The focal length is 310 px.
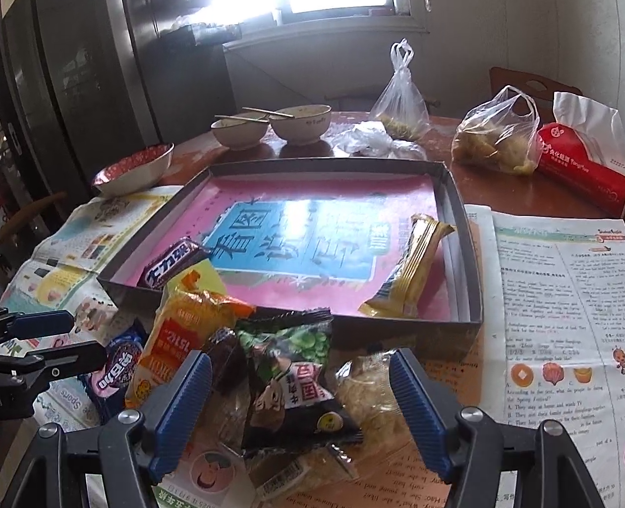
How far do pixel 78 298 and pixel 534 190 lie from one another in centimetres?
58.7

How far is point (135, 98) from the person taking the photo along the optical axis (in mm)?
761

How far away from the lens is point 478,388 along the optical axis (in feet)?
0.507

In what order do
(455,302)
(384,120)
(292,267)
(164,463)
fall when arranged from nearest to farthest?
(164,463)
(455,302)
(292,267)
(384,120)

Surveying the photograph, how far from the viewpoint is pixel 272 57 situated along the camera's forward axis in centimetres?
117.2

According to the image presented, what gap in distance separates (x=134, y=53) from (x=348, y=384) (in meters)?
1.087

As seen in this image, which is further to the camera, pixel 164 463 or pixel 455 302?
pixel 455 302

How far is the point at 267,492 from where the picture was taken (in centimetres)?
10.5

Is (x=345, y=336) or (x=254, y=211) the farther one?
(x=254, y=211)

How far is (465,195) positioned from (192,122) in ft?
3.503

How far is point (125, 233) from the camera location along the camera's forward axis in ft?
1.156

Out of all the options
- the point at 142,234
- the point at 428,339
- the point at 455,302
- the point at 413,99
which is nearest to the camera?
the point at 428,339

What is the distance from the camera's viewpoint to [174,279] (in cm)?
17.8

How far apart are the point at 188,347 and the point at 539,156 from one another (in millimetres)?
487

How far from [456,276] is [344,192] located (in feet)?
0.543

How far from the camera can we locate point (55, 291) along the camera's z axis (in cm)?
27.9

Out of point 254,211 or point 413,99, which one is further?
point 413,99

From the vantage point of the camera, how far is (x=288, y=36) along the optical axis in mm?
1097

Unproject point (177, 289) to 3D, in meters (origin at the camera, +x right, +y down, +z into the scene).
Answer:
(-0.080, 0.020, 0.167)

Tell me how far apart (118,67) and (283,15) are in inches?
31.86

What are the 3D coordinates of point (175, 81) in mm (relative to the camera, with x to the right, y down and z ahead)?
(-496, -648, 912)

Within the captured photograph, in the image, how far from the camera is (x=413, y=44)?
39.34 inches

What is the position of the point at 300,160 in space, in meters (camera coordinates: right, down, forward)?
(-0.015, -0.114, 0.359)
